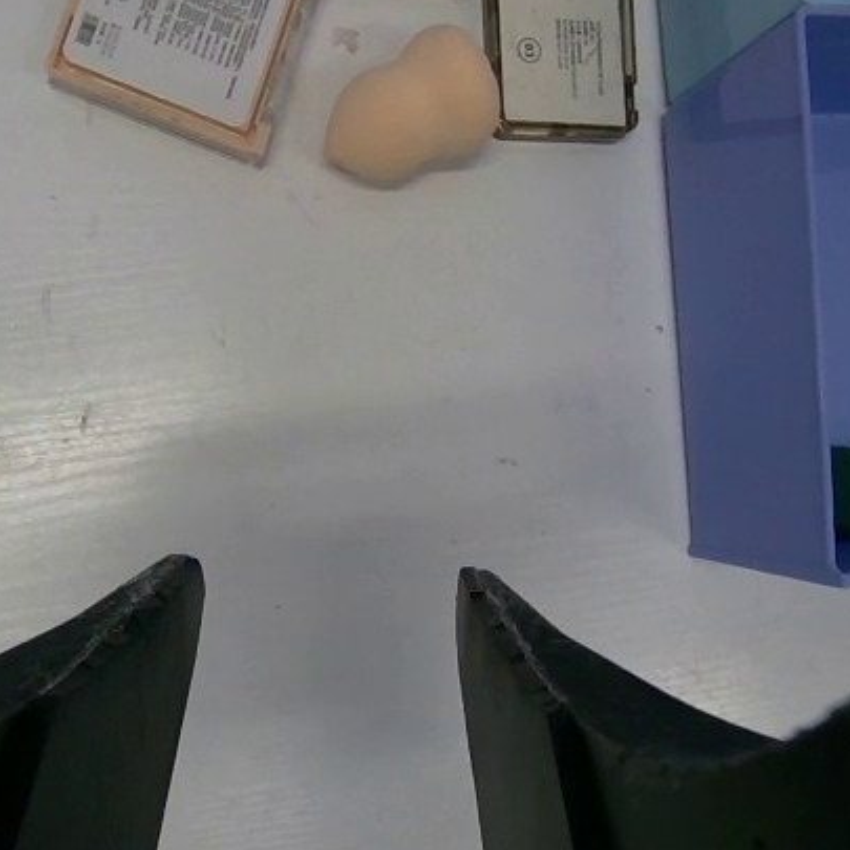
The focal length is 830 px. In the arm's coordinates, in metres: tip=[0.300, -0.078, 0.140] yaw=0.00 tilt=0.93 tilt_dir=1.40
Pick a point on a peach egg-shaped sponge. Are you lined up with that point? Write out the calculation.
Peach egg-shaped sponge: at (414, 114)
Where the gripper would land, going straight down: (254, 549)
Gap right in the image: about 0.042 m
Gap up in the image: about 0.133 m
Image right, in the arm's axes = (cos(yaw), sin(yaw)) = (cos(0.00), sin(0.00)) = (1.000, 0.000)
Image up, in the arm's axes = (-sin(yaw), cos(yaw)) = (0.000, 1.000)
Move = gap right * image right + gap up * image up = 0.042 * (1.000, 0.000) + 0.133 * (0.000, 1.000) = (0.042, 0.133) m
Goal = tip + move = (0.300, -0.078) + (0.042, 0.133) = (0.342, 0.055) m
Length of the move = sqrt(0.042^2 + 0.133^2) = 0.139 m
Lined up (within 0.02 m)? 0.139 >= 0.02, so no
